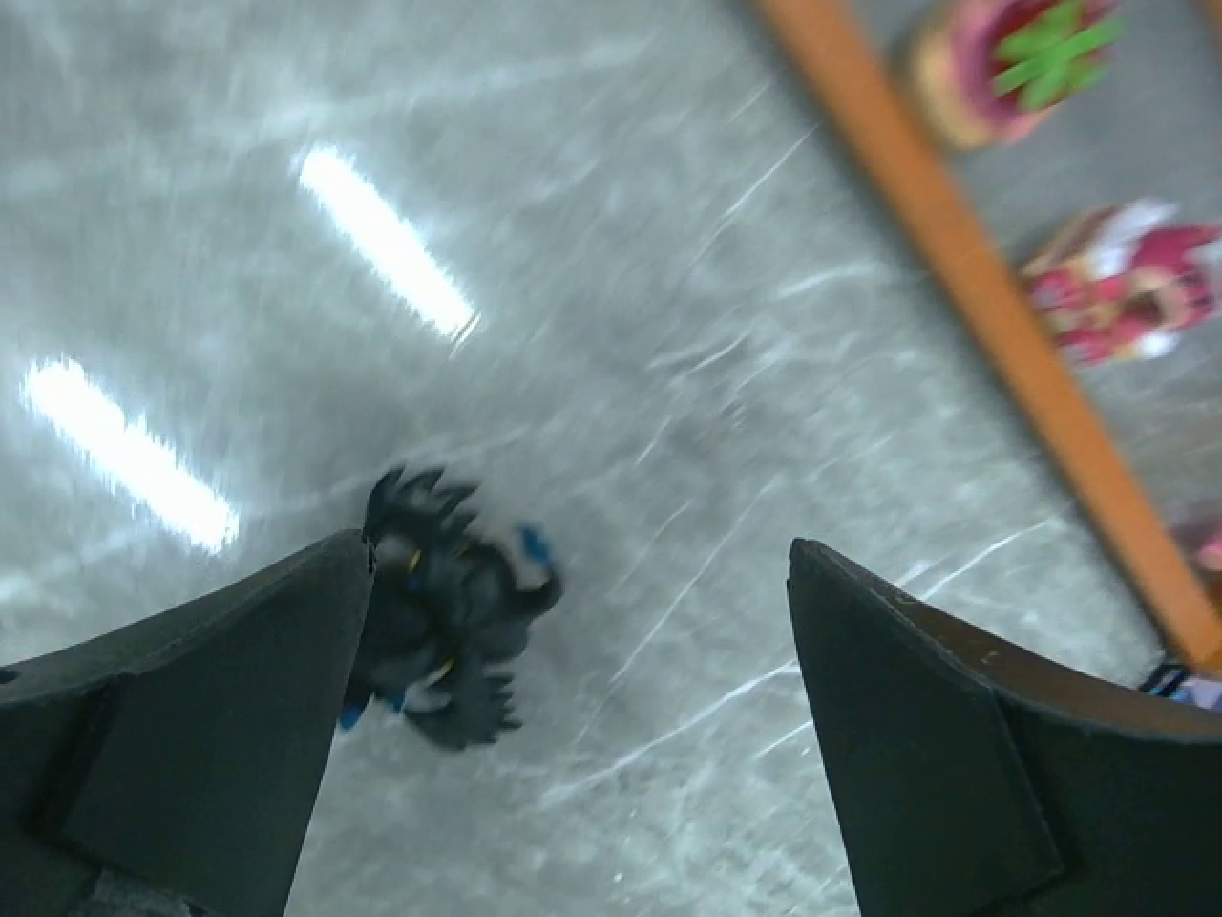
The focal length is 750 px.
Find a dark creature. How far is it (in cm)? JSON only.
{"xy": [455, 602], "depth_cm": 21.2}
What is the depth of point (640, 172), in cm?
24.8
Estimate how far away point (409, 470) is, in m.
0.237
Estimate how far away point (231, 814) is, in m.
0.096
